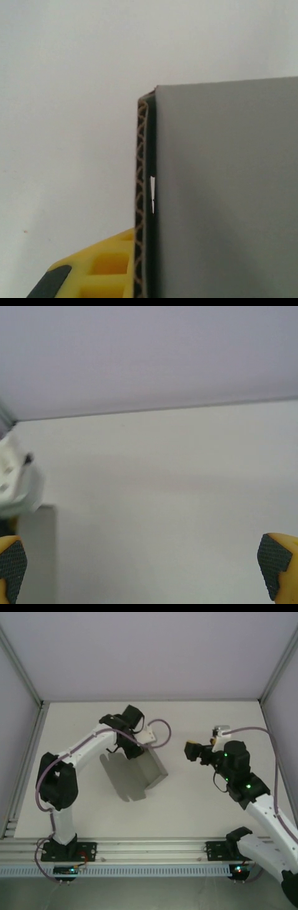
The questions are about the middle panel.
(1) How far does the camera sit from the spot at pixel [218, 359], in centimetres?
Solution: 49.4
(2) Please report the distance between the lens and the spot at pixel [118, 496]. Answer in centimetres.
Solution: 45.6
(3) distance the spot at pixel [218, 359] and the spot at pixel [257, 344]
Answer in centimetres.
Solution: 7.5
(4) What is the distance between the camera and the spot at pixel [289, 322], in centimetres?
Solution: 41.5
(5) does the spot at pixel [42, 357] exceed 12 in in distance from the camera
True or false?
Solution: true
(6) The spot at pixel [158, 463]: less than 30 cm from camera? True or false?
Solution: false
